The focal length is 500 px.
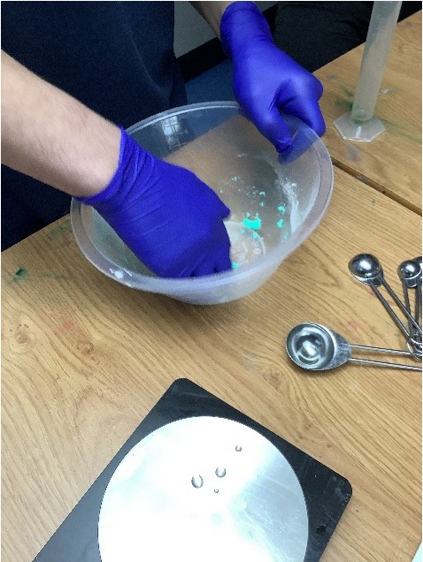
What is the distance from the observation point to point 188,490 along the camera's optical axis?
0.45 meters

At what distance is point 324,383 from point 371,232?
0.21m

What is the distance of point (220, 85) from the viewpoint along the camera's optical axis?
178 cm

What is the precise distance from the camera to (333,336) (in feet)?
1.73

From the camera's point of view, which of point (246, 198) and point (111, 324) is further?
point (246, 198)

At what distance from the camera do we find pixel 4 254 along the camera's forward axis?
615 mm

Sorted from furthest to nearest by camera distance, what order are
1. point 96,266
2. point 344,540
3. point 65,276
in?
point 65,276, point 96,266, point 344,540

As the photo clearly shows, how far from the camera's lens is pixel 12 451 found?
48cm

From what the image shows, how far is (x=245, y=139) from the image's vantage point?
67cm

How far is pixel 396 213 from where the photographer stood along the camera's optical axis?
24.7 inches

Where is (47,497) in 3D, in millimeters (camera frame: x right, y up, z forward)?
(-147, -195, 452)

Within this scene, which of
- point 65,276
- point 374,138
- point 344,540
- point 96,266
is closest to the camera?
point 344,540

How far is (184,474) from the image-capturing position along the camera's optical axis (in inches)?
18.0

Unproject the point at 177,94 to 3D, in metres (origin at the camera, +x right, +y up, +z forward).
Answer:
(-0.06, 0.31, 0.84)

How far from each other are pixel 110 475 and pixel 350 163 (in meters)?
0.49

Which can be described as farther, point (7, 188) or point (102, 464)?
point (7, 188)

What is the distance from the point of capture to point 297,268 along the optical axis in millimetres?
592

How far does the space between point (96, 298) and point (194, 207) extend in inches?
6.1

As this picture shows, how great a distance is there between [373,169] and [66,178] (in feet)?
1.35

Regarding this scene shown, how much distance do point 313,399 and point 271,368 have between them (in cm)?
5

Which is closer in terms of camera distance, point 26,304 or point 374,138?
point 26,304

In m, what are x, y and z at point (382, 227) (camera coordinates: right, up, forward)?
(0.21, 0.07, 0.62)

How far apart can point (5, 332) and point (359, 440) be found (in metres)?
0.39
